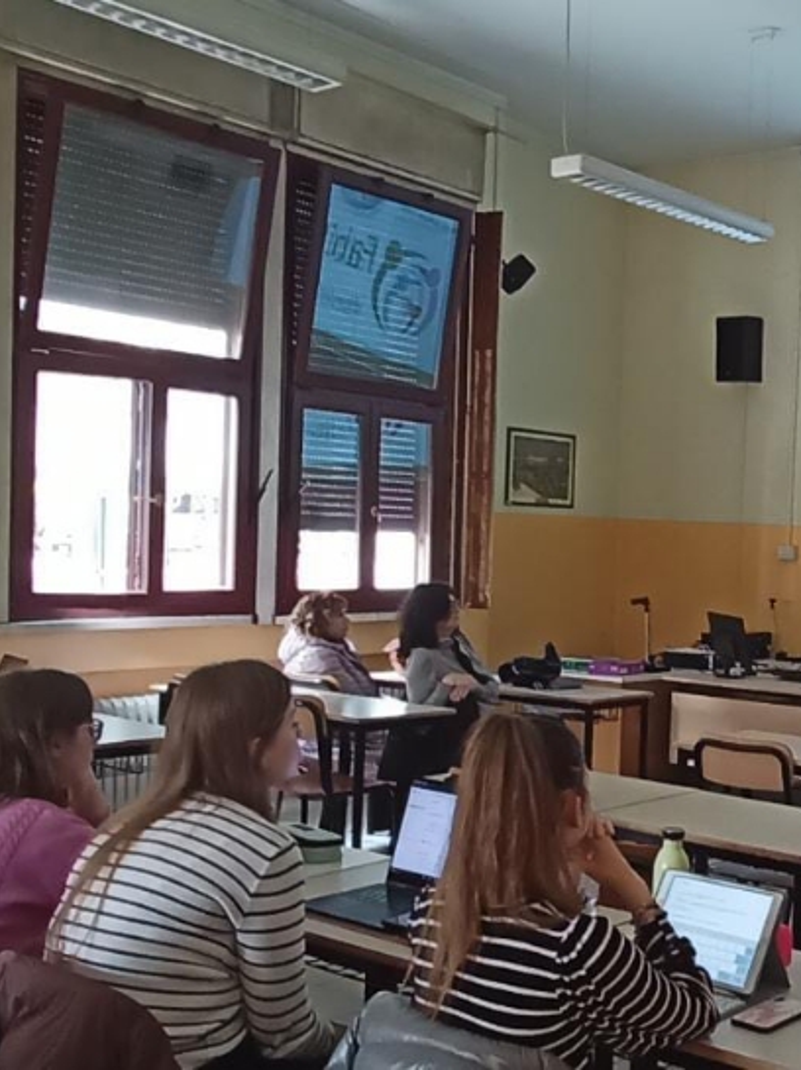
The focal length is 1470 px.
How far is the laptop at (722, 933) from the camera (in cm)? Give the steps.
Edge pixels: (723, 878), (724, 1013)
Real size ≈ 23.0 cm
Size in the image = √((724 - 723)² + (1013 - 878)²) = 135 px
Distance from the camera = focal length · real size / size in the image = 1470 · 23.0 / 135 = 250.4 cm
